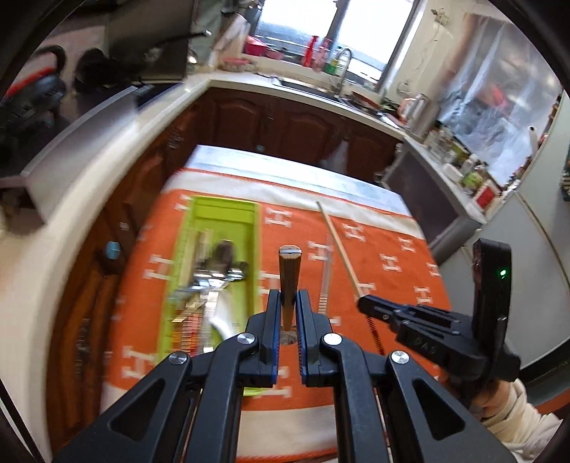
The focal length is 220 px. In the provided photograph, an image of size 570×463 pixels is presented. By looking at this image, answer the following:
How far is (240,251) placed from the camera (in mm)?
355

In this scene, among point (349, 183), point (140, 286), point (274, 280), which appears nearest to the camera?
point (140, 286)

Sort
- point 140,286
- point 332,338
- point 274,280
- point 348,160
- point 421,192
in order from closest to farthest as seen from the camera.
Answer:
point 332,338 < point 140,286 < point 274,280 < point 421,192 < point 348,160

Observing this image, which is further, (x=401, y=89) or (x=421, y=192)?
(x=401, y=89)

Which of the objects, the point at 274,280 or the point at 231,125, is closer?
the point at 274,280

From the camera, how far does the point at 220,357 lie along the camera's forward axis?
2.67 inches

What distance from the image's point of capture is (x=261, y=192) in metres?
0.464

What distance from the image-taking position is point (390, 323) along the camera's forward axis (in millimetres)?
178

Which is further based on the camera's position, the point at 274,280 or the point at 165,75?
the point at 165,75

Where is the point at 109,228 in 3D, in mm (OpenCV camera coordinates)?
(-336, -26, 323)

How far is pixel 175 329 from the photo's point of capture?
0.238m

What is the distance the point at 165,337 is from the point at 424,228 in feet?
3.439

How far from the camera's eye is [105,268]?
325mm

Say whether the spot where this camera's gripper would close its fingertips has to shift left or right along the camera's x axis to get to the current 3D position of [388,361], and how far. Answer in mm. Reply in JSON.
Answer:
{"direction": "right", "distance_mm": 38}

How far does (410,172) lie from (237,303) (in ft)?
3.641

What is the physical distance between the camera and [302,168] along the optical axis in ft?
1.945

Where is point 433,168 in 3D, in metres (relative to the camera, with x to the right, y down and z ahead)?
(0.699, -0.343, 0.812)

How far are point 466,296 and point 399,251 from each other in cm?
47.6

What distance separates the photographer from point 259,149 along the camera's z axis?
42.40 inches

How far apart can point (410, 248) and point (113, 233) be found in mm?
691

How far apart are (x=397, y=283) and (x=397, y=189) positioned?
33.85 inches

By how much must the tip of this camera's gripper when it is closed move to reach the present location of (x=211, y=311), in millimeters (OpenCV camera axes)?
(-97, 59, 141)

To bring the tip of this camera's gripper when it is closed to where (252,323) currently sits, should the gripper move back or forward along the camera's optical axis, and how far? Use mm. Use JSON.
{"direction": "back", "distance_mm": 39}

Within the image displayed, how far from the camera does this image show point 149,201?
527 mm

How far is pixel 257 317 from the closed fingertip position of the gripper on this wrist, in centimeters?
3.7

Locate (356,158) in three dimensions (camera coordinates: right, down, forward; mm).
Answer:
(417, -479, 1146)

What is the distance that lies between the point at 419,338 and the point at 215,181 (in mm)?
454
